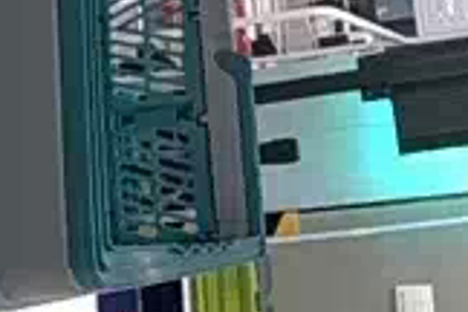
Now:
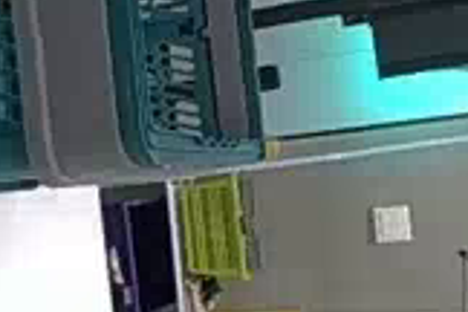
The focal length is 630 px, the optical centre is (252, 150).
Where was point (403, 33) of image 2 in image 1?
[424, 108]
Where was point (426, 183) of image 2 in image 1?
[450, 262]
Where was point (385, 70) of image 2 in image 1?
[406, 146]
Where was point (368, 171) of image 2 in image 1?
[390, 248]
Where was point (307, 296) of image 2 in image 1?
out of view
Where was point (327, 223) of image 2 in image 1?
[347, 302]
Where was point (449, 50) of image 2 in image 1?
out of view
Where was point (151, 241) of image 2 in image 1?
out of view
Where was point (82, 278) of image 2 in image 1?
out of view
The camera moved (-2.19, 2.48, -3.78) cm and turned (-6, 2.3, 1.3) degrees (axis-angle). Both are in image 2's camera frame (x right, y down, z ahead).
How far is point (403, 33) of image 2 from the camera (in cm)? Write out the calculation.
In image 1: (424, 108)
Lens distortion: small
Without the rotation = (424, 108) rotated by (6, -2.3, -1.3) degrees = (397, 38)
Parallax in x = 397 - 403 = -6 px, too small to triangulate
Estimated depth ≈ 157.7 cm
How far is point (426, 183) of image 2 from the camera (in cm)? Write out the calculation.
In image 1: (450, 262)
Lens distortion: small
Without the rotation = (450, 262) rotated by (6, -2.3, -1.3) degrees = (422, 190)
Parallax in y = 190 - 183 = 7 px, too small to triangulate
Estimated depth ≈ 223.5 cm
